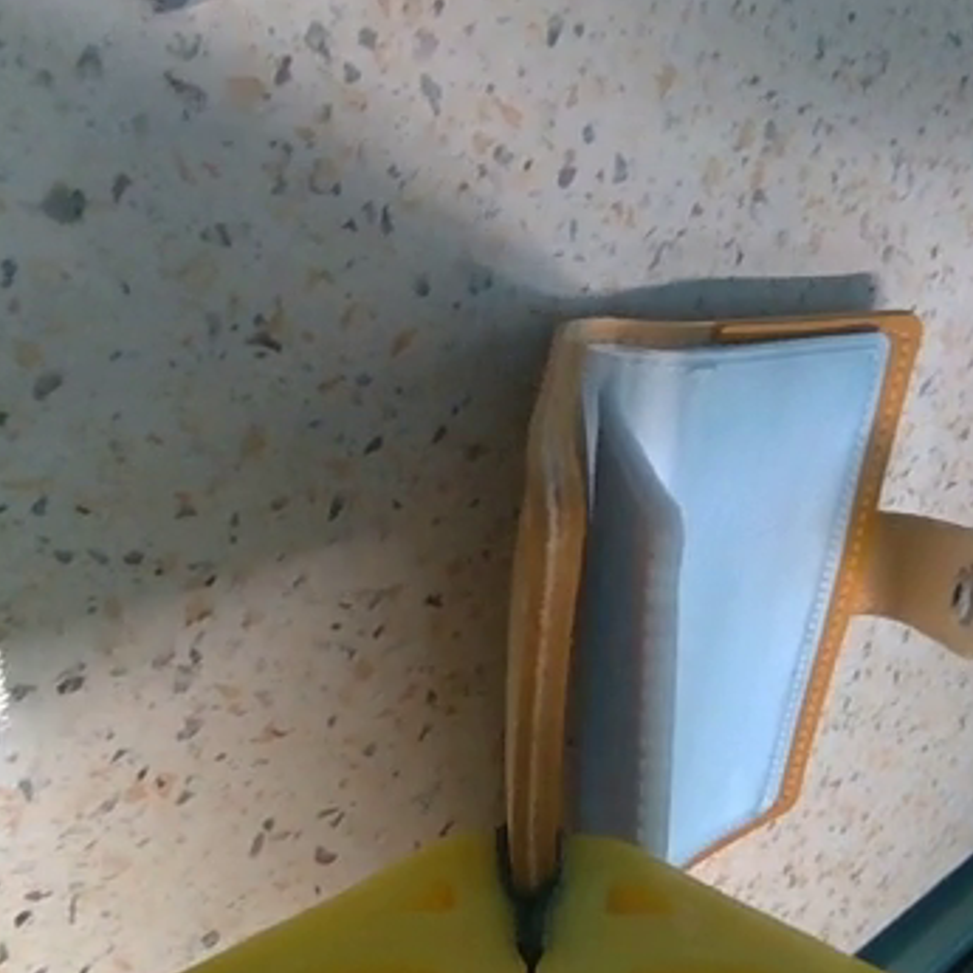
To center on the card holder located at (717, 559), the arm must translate right.
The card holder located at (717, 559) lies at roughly 17.3 cm from the camera.
